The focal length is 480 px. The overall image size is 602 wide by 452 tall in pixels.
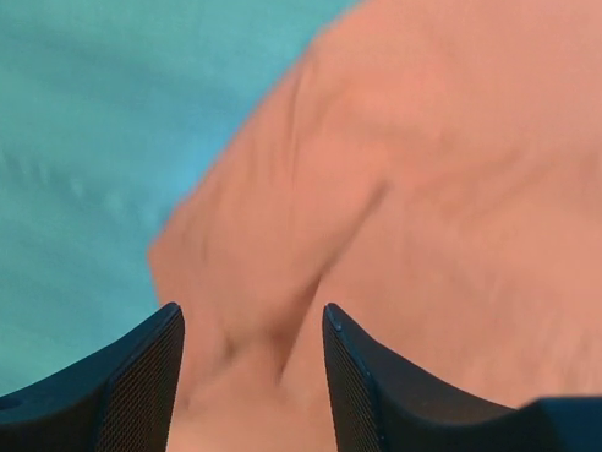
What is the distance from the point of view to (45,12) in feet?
0.848

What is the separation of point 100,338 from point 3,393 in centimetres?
6.6

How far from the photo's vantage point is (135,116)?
255 millimetres

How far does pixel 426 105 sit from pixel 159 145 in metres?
0.140

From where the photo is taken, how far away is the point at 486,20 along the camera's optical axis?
0.252m

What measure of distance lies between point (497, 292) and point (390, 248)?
0.058 m

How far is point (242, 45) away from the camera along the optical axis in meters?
0.255

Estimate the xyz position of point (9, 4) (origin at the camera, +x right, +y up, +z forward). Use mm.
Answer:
(-161, 122, 259)

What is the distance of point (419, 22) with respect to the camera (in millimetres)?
253

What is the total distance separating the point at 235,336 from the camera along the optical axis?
0.245m

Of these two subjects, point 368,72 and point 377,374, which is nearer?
point 377,374

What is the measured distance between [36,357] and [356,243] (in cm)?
18.5

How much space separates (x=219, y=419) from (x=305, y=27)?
20.9cm

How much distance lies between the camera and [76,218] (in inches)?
9.96

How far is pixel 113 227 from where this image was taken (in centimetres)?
25.2

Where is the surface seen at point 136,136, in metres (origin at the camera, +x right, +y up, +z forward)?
(-0.088, 0.048, 0.254)

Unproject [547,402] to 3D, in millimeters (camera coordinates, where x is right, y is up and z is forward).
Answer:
(18, -13, 35)

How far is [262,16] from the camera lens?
10.06 inches

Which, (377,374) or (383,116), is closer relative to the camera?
(377,374)
